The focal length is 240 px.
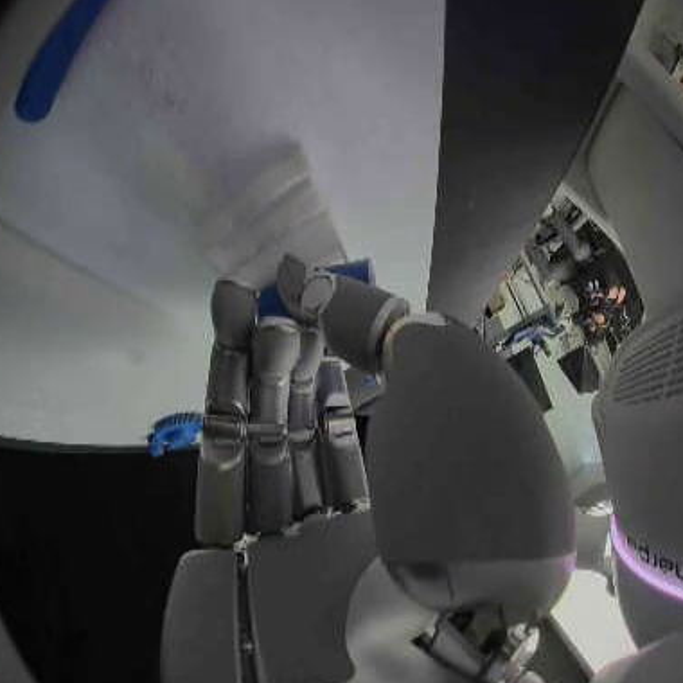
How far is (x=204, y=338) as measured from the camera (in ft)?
0.525

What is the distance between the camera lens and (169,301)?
121 mm

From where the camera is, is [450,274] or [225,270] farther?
[450,274]

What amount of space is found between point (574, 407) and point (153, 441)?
409.6 cm

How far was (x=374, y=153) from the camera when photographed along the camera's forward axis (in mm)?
103

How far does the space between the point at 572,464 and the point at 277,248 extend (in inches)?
163.97

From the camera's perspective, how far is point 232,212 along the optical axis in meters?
0.100

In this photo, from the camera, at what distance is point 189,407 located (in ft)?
0.769

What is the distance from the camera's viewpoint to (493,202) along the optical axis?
16.1 centimetres

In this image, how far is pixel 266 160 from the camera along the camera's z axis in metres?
0.088

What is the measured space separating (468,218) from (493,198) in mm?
25

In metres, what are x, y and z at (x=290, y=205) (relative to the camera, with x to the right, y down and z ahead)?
(-0.025, -0.052, 0.109)

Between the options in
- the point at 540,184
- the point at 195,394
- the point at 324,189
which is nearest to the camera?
the point at 324,189

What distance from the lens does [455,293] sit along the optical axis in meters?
0.289

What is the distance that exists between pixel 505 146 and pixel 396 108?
8.9 cm

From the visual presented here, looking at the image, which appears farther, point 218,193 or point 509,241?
point 509,241

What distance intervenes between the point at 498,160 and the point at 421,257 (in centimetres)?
8.7

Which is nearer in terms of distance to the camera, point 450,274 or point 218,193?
point 218,193

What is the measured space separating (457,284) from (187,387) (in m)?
0.305

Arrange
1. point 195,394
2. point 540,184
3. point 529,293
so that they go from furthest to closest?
point 529,293, point 195,394, point 540,184

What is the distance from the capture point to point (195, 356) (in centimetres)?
17.1

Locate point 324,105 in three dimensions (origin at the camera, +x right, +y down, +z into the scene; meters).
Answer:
(-0.008, -0.073, 0.078)

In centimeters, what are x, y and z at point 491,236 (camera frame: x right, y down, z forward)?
(14.5, -8.7, 20.3)
